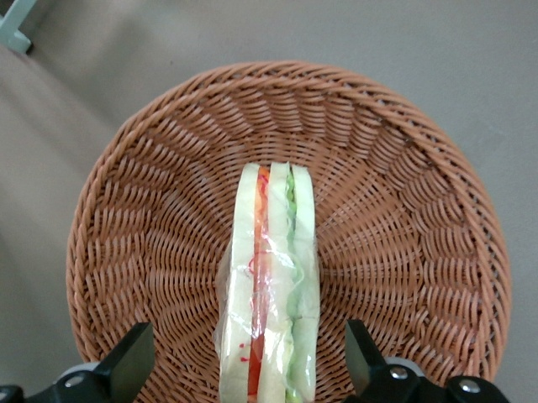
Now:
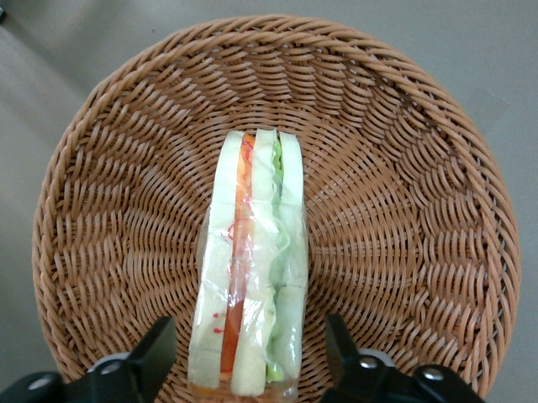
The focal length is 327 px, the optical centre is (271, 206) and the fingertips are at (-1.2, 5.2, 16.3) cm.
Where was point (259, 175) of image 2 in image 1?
[274, 209]
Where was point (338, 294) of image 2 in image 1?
[345, 311]
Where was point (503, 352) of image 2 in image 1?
[494, 370]
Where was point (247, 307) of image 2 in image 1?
[268, 337]
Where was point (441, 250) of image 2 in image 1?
[440, 274]
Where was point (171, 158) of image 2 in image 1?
[190, 184]
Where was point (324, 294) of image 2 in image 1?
[332, 311]
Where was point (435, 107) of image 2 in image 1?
[435, 150]
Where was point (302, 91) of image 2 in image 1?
[312, 125]
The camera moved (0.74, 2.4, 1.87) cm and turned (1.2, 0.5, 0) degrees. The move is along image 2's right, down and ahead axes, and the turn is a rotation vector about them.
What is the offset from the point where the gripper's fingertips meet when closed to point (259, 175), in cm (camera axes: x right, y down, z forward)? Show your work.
Same point in image 1: (274, 209)
Lens distortion: small
Corrected for the turn = (274, 209) rotated by (-1.2, -0.5, 0) degrees = (271, 216)
Parallax in y = 216 − 175 = 41 px
Pixels from centre = 216 − 206 = 10 px
Depth = (focal length × move down − pixels from centre × move ahead) ÷ parallax = (327 × 2.4 − 10 × 1.87) ÷ 41 = (784.8 − 18.7) ÷ 41 = 766.1 ÷ 41 = 18.7 cm
Right of the camera = (x − centre x) × depth ÷ focal length = (259 − 271) × 18.7 ÷ 327 = -0.7 cm
Down from the camera = (y − centre y) × depth ÷ focal length = (175 − 206) × 18.7 ÷ 327 = -1.8 cm
Offset = (right, down, depth) − fingertips = (-0.7, -1.8, 18.7) − (-1.2, 5.2, 16.3) = (0.5, -7.0, 2.4) cm
Between the fingers? no
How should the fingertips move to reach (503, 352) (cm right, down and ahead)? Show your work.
Same point in image 1: (494, 370)
Lens distortion: small
Corrected for the turn = (494, 370) rotated by (-1.2, -0.5, 0) degrees = (492, 378)
Parallax in y = 378 − 352 = 26 px
Pixels from centre = 378 − 206 = 172 px
Depth = (focal length × move down − pixels from centre × move ahead) ÷ parallax = (327 × 2.4 − 172 × 1.87) ÷ 26 = (784.8 − 321.64) ÷ 26 = 463.16 ÷ 26 = 17.8 cm
Right of the camera = (x − centre x) × depth ÷ focal length = (503 − 271) × 17.8 ÷ 327 = 12.6 cm
Down from the camera = (y − centre y) × depth ÷ focal length = (352 − 206) × 17.8 ÷ 327 = 7.9 cm
Offset = (right, down, depth) − fingertips = (12.6, 7.9, 17.8) − (-1.2, 5.2, 16.3) = (13.8, 2.7, 1.5) cm
Between the fingers? no
